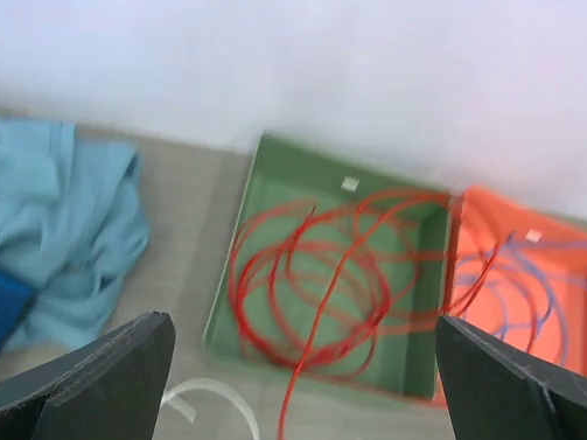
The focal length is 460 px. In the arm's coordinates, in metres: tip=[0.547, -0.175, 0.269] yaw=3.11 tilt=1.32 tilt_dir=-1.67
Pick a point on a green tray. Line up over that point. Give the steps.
Green tray: at (287, 170)
Going straight down, the gripper lands at: (231, 419)
Offset right in the image ≈ 0.035 m
Offset up in the image ≈ 0.221 m
Image right, in the arm's axes = (cos(yaw), sin(yaw)) = (cos(3.11), sin(3.11)) = (-1.000, 0.032)
Image up, in the arm's axes = (-sin(yaw), cos(yaw)) = (-0.032, -1.000)
Move = offset right × image right + offset up × image up = 0.035 × (-1.000, 0.032) + 0.221 × (-0.032, -1.000) = (-0.042, -0.220) m
Target = tip + move = (0.547, -0.175) + (-0.042, -0.220) = (0.505, -0.395) m
Length of the move = √((-0.042)² + (-0.220)²) = 0.224 m
Lined up already (within 0.02 m)? 0.224 ≥ 0.02, so no
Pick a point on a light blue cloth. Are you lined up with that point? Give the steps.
Light blue cloth: at (39, 200)
Going straight down, the gripper lands at: (231, 419)
Offset right in the image ≈ -0.149 m
Offset up in the image ≈ 0.134 m
Image right, in the arm's axes = (cos(yaw), sin(yaw)) = (cos(3.11), sin(3.11)) = (-1.000, 0.032)
Image up, in the arm's axes = (-sin(yaw), cos(yaw)) = (-0.032, -1.000)
Move = offset right × image right + offset up × image up = -0.149 × (-1.000, 0.032) + 0.134 × (-0.032, -1.000) = (0.145, -0.139) m
Target = tip + move = (0.547, -0.175) + (0.145, -0.139) = (0.692, -0.314) m
Length of the move = √(0.145² + (-0.139)²) = 0.201 m
Lined up (within 0.02 m)? 0.201 ≥ 0.02, so no
